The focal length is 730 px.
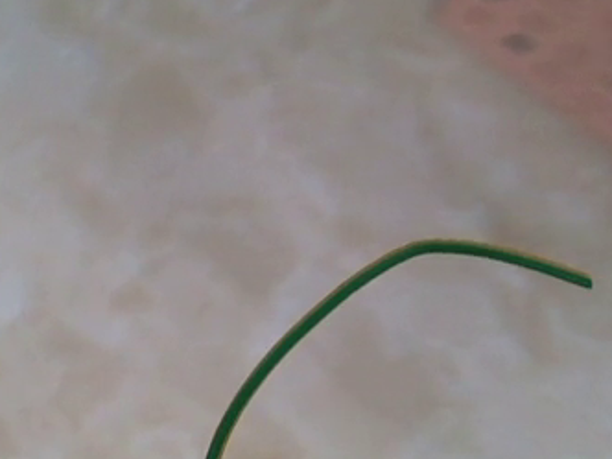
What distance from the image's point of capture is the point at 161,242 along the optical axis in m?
0.24

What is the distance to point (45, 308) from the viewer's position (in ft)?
0.77

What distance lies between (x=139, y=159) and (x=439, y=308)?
114 mm

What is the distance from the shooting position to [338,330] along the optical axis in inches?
9.67

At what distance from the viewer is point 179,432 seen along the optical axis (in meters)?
0.23

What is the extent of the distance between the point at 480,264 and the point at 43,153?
155 millimetres

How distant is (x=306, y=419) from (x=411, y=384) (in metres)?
0.04

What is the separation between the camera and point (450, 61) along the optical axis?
270 mm

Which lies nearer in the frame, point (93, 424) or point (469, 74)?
point (93, 424)

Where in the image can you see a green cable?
(334, 299)

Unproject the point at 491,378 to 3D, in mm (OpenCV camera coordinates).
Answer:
(61, 50, 248)

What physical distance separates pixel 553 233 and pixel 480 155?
36mm

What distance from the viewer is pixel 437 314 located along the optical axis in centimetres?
25.1

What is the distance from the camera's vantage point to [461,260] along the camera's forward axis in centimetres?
25.6

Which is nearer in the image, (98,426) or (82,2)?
(98,426)

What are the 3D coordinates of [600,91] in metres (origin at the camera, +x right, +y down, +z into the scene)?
(0.091, -0.043, 0.246)

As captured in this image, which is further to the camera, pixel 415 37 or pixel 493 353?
pixel 415 37

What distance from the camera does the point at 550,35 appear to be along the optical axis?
0.23m
